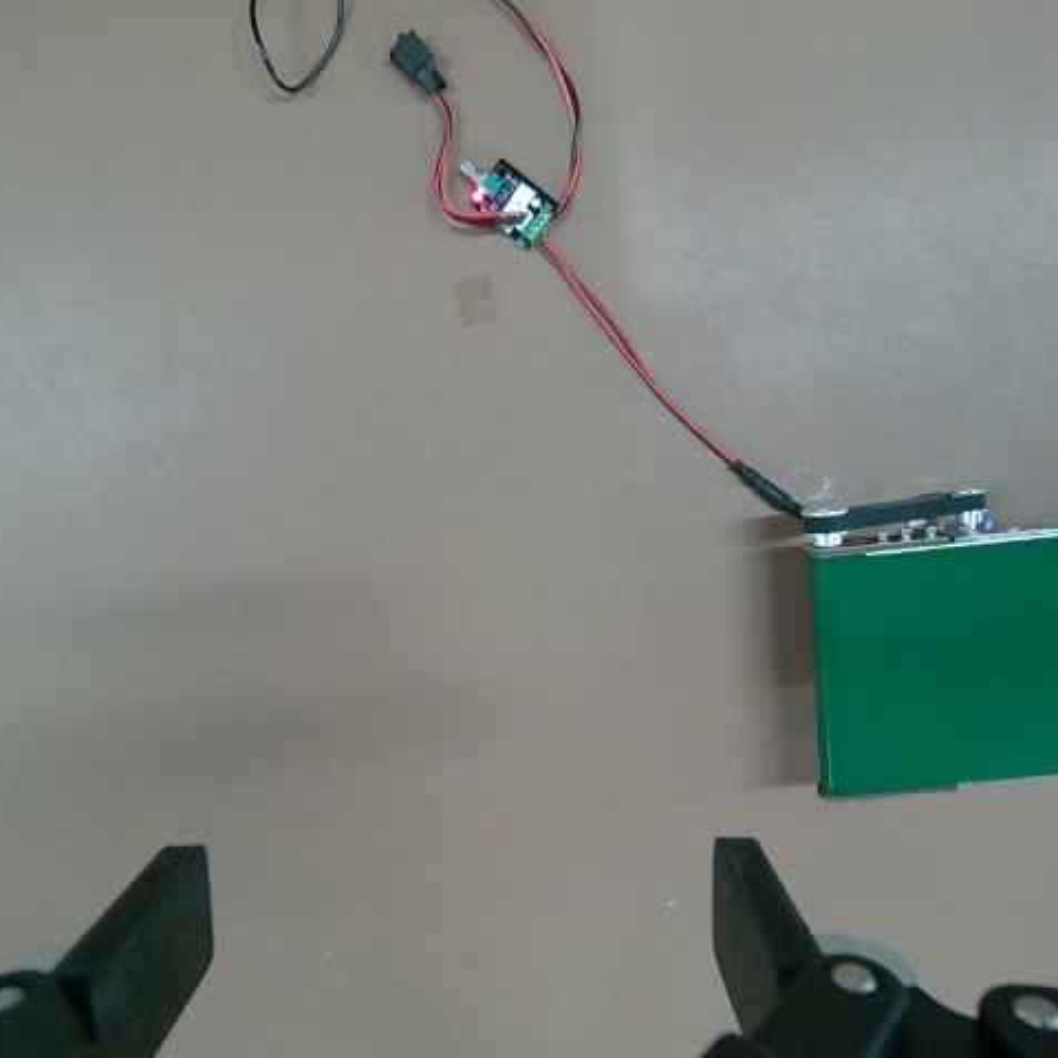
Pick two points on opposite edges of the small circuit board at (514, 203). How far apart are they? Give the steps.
Actual size ≈ 6.5 cm
Edges: (467, 163), (546, 230)
Size in pixels = √((546 − 467)² + (230 − 163)²) = 104 px
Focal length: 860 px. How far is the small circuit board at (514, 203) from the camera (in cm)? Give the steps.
Depth = focal length × actual size ÷ size in pixels = 860 × 6.5 ÷ 104 = 53.8 cm
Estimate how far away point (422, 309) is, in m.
0.552
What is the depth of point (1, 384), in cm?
56.1
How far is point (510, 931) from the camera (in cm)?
61.0
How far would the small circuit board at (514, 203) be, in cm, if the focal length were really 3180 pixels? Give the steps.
Depth = focal length × actual size ÷ size in pixels = 3180 × 6.5 ÷ 104 = 198.8 cm
